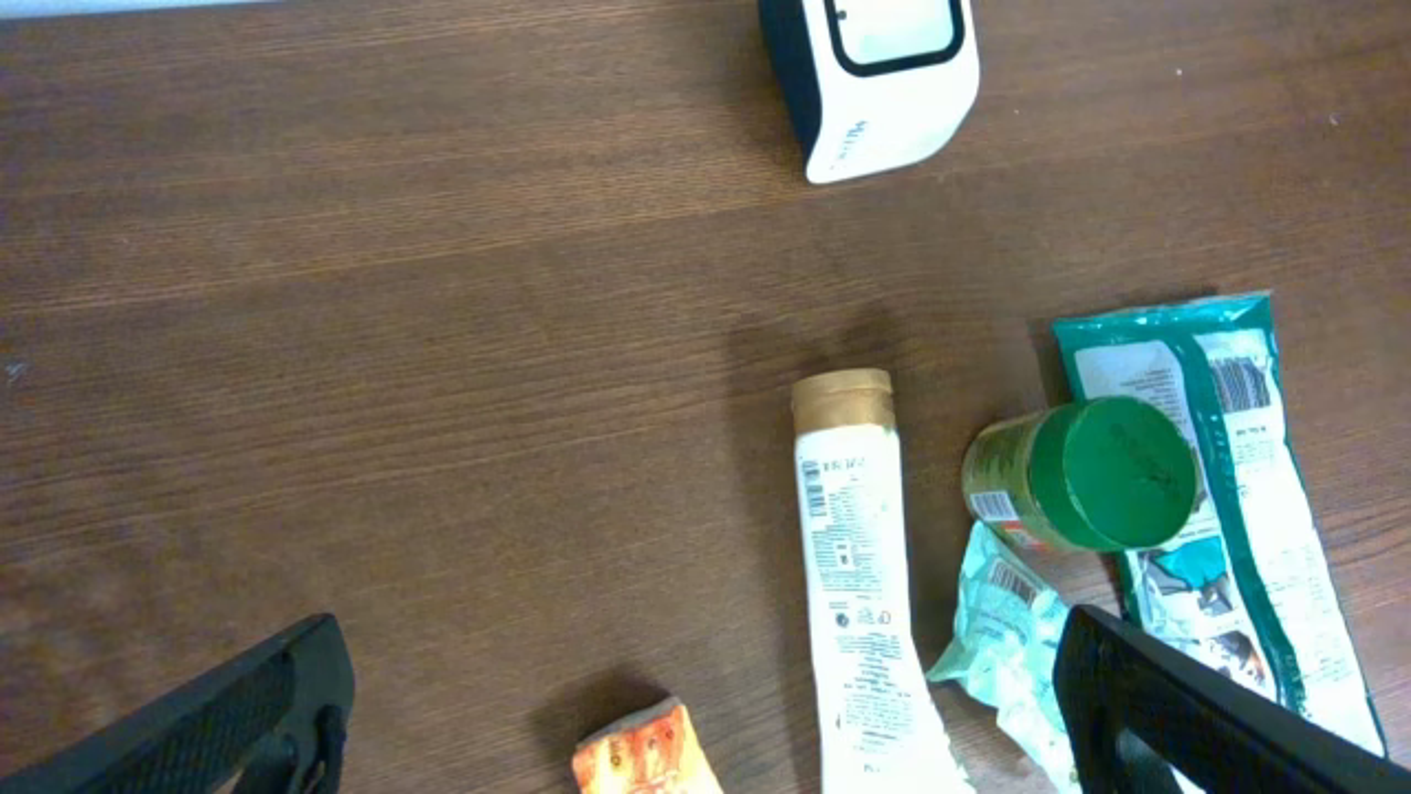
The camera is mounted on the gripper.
Input: the green lid how wide
Use centimetres.
Output: 7.2
